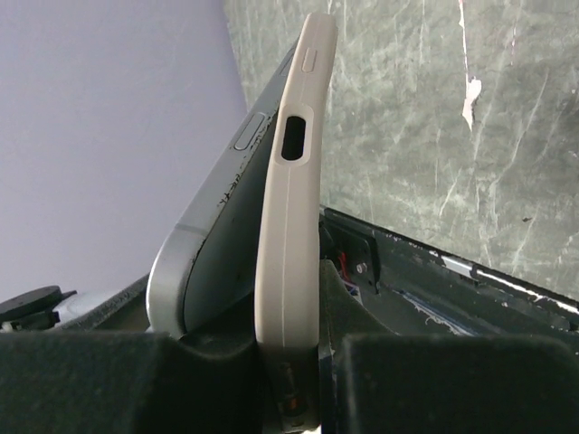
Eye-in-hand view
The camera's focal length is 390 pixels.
sensor-to-spot at pixel column 27, row 174 distance - 63.2 cm
the spot at pixel column 199, row 155 depth (from camera) - 71.6 cm
farther from lens, the spot at pixel column 37, row 262 or the spot at pixel column 489, row 214 - the spot at pixel column 37, row 262
